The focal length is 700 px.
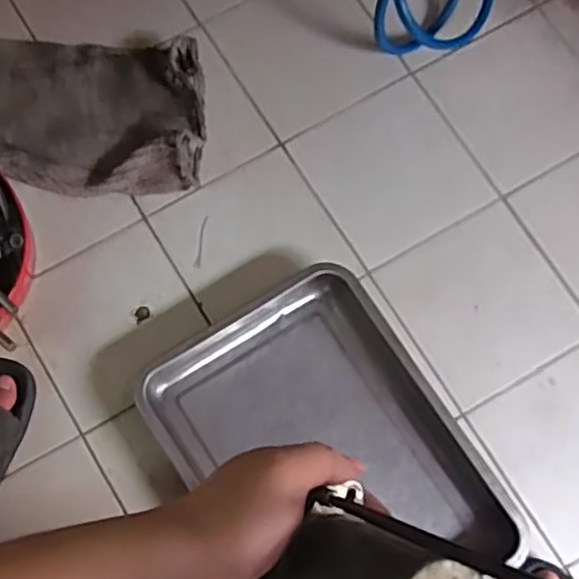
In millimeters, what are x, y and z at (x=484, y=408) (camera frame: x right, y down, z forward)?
(222, 148, 899)

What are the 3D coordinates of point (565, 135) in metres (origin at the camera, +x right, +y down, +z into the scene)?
(0.330, -0.184, 1.013)

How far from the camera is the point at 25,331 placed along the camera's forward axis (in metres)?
0.79

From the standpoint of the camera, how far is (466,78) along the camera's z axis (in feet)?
3.32

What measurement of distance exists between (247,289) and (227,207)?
0.10m

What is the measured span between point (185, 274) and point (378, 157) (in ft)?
0.96

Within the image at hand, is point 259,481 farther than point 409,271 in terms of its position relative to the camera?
No

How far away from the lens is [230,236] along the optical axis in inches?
34.30

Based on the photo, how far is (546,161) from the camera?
996 millimetres

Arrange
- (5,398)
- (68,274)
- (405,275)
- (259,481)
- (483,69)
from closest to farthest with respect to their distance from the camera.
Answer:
(259,481)
(5,398)
(68,274)
(405,275)
(483,69)

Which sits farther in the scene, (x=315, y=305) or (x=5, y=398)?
(x=315, y=305)

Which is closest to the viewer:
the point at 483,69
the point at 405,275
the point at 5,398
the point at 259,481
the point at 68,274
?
the point at 259,481

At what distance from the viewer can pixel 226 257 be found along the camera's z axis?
2.846ft

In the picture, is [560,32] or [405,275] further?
[560,32]

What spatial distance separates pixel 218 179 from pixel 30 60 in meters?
0.29

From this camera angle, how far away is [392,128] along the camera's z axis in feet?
3.21

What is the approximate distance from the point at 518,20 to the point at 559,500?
61.7 centimetres

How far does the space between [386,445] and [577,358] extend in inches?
9.75

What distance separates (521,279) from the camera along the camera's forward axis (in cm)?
93.8

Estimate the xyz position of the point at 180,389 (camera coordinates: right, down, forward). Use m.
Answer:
(-0.129, 0.117, 0.797)

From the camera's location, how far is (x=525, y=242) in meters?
0.96

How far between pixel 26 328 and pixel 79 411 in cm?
12.0

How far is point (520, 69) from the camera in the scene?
1.03m
